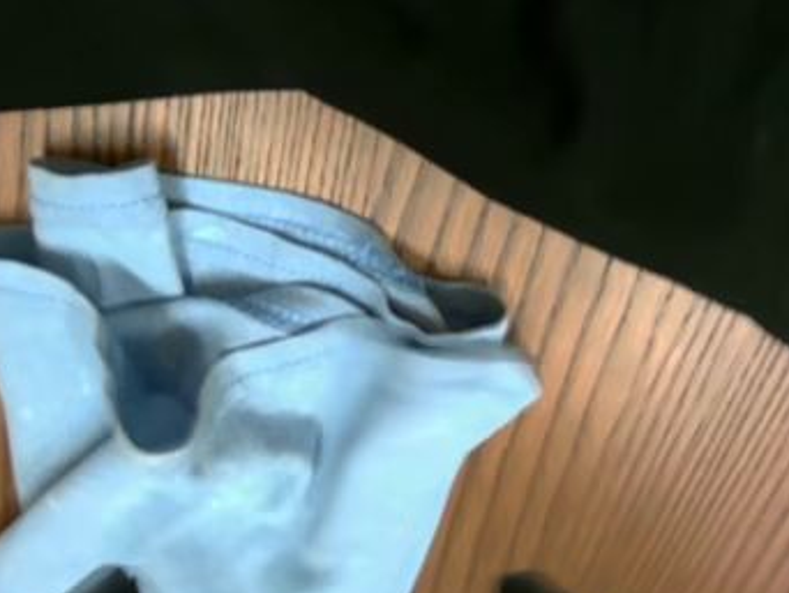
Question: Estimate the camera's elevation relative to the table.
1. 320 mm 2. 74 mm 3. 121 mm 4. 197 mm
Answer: 4

